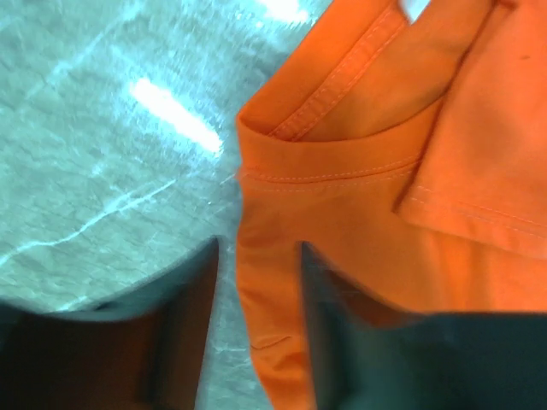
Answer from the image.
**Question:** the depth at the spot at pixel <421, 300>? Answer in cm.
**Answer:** 19.3cm

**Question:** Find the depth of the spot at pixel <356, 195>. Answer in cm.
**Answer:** 17.1cm

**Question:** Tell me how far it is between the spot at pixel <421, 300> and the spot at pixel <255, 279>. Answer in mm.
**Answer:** 97mm

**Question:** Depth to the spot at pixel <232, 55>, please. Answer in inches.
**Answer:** 5.8in

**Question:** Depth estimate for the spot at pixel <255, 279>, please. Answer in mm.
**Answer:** 191mm

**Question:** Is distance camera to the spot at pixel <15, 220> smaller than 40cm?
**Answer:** Yes

